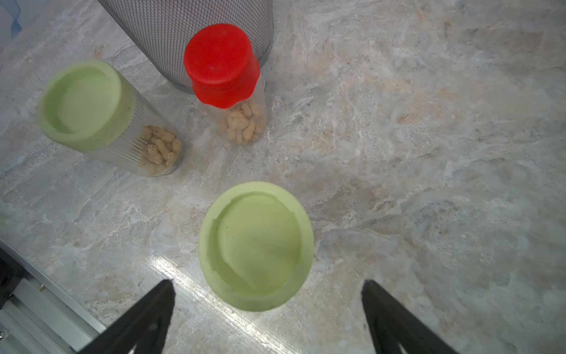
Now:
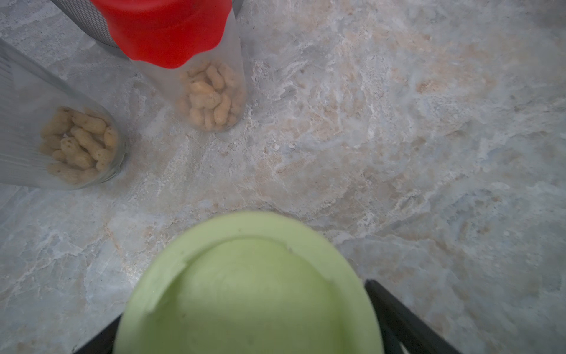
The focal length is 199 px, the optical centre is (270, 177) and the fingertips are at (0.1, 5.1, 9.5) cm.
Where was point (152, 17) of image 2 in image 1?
[218, 86]
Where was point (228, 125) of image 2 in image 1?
[252, 141]
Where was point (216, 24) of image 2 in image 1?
[250, 86]
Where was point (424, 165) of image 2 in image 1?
[398, 179]
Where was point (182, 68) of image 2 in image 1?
[229, 108]
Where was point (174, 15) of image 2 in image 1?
[229, 84]
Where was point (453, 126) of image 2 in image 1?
[425, 150]
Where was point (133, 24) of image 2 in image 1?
[208, 89]
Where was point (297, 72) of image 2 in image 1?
[305, 105]
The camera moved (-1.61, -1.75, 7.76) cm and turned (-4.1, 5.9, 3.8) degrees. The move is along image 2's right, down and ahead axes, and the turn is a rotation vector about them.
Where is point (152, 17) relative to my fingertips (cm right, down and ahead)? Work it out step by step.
Same point in image 1: (218, 86)
Lens distortion: small
Without the rotation = (218, 86) rotated by (4.1, -5.9, -3.8) degrees = (186, 69)
Shift in y = 69 - 17 = 52 px
Pixels from centre = 69 - 177 = -108 px
Depth = (focal length × move down - pixels from centre × move ahead) / shift = (199 × (-1.75) - (-108) × 7.76) / 52 = (-348.25 - (-838.08)) / 52 = 489.83 / 52 = 9.4 cm
Right of the camera ≈ -5.6 cm
Down from the camera ≈ -7.1 cm
Offset = (right, down, depth) - fingertips = (-5.6, -7.1, 9.4) - (0.1, 5.1, 9.5) = (-5.7, -12.2, -0.1) cm
Between the fingers? no
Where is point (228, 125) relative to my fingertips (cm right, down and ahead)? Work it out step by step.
Same point in image 1: (252, 141)
Lens distortion: small
Without the rotation = (252, 141) rotated by (4.1, -5.9, -3.8) degrees = (228, 127)
Shift in y = 127 - 125 = 2 px, too small to triangulate
Depth by eye ≈ 20.3 cm
Right of the camera ≈ -4.3 cm
Down from the camera ≈ -4.9 cm
Offset = (right, down, depth) - fingertips = (-4.3, -4.9, 20.3) - (0.1, 5.1, 9.5) = (-4.4, -10.0, 10.8) cm
Between the fingers? no
